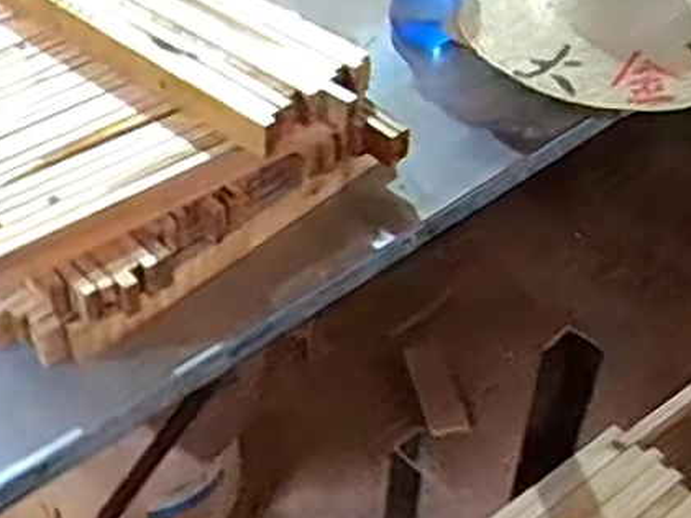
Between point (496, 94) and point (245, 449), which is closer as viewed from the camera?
point (496, 94)

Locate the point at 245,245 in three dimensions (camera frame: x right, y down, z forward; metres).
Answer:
(-0.115, -0.016, 1.184)

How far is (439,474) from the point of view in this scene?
1.73 m

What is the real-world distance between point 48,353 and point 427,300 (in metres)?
0.89

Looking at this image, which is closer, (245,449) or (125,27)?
(125,27)

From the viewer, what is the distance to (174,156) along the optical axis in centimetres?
110.9

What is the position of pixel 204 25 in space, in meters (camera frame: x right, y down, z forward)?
(-0.166, -0.275, 1.198)

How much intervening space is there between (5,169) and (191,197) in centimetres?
20.1

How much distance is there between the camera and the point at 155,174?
1.10m

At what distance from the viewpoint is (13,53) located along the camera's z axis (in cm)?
122.7

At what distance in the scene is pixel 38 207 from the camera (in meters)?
1.06

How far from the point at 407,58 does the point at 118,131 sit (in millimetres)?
553

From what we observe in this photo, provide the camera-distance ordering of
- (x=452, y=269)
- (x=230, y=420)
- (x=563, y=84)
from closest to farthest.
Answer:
1. (x=563, y=84)
2. (x=230, y=420)
3. (x=452, y=269)

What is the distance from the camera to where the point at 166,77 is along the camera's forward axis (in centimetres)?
115.0

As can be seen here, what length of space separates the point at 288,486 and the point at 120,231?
774 mm

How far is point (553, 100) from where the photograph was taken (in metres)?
1.34

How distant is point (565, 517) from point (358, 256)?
0.38m

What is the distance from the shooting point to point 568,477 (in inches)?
47.68

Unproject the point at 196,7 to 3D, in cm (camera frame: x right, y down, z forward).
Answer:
(-18.0, -30.3, 122.1)

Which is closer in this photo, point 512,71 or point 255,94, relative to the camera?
point 255,94

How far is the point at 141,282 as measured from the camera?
1.06m

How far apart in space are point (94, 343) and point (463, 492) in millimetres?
863

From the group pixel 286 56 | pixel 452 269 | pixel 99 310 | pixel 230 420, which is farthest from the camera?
pixel 452 269
